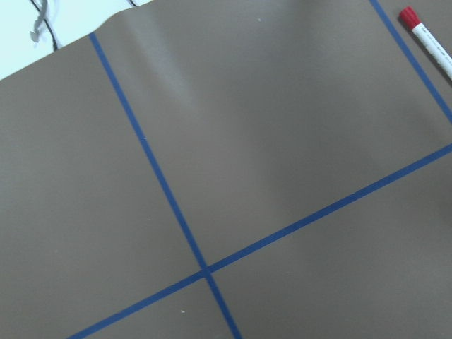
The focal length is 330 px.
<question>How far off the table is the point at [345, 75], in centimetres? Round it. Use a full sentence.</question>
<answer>Relative to the table, the height of the point at [345, 75] is 0cm.</answer>
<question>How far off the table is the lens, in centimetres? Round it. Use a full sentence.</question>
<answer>The camera is 46cm above the table.</answer>
